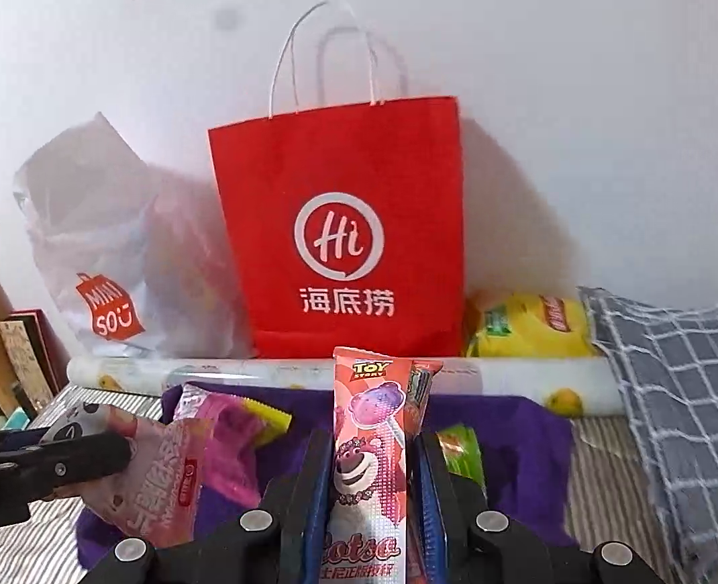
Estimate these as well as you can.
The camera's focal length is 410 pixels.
* **pink Lotso candy packet visible:** True.
* **direct distance the surface at <122, 245>–the surface at <527, 152>:** 17.3 inches.
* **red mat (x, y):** No red mat visible.
